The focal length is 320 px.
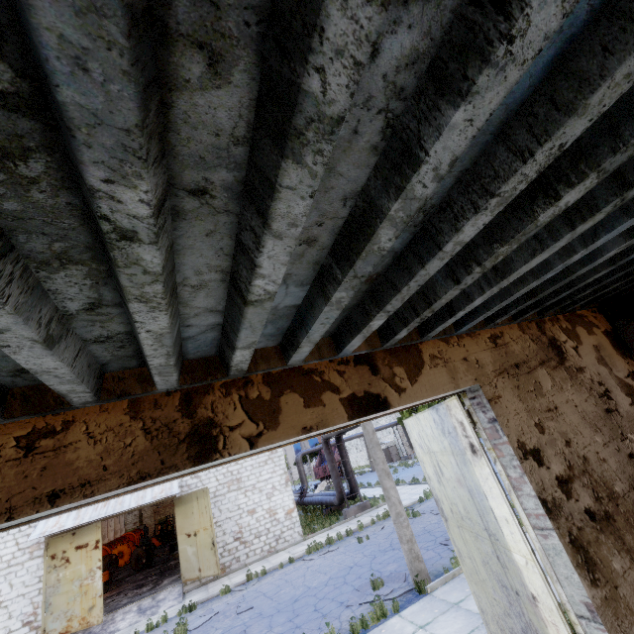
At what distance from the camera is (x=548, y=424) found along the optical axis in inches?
142

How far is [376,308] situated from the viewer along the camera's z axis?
7.79ft

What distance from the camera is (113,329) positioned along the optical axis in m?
1.81

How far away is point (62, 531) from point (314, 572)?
41.5 ft

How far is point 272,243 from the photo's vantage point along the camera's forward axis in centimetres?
129

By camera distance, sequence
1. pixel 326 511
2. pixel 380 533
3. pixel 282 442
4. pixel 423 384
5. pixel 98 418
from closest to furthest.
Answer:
pixel 98 418, pixel 282 442, pixel 423 384, pixel 380 533, pixel 326 511

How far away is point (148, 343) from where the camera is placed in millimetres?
1725

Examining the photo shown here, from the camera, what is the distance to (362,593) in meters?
9.21

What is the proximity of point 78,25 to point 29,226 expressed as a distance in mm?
780

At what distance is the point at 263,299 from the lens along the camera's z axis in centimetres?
168

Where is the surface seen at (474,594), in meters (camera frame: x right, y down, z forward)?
(2.56, 4.53, 5.17)

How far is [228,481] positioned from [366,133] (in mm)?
20993

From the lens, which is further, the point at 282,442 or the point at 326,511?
the point at 326,511

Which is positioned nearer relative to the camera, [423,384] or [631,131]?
[631,131]

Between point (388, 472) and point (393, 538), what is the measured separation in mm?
5918

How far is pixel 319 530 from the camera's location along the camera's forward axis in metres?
19.2

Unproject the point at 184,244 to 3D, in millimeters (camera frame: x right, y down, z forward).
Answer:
(-576, -317, 1382)

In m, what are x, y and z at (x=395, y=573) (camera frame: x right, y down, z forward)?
(2.39, 7.78, 9.62)

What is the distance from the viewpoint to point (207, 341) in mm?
2311

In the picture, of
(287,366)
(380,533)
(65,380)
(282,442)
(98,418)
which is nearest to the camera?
(65,380)

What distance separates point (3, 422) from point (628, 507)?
5.74 m

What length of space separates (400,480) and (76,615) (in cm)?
2115

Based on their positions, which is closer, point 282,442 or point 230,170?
point 230,170
